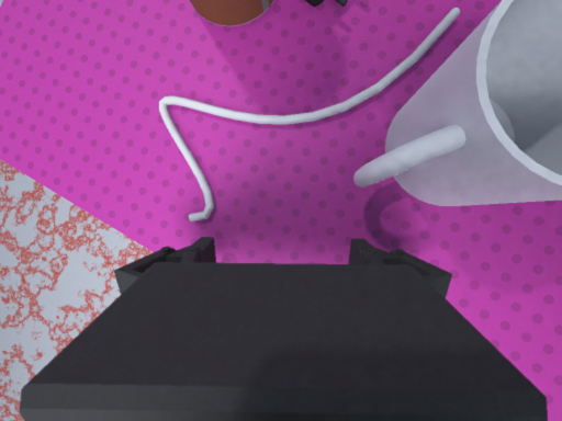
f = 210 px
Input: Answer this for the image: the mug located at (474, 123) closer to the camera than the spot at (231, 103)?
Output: Yep
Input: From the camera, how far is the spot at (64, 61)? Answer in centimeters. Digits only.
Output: 17.7
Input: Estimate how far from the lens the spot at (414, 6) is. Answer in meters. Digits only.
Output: 0.150
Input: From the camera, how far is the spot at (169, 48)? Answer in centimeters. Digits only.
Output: 16.8
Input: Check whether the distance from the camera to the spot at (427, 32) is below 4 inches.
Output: Nope
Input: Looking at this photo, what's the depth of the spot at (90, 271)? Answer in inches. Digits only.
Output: 44.9
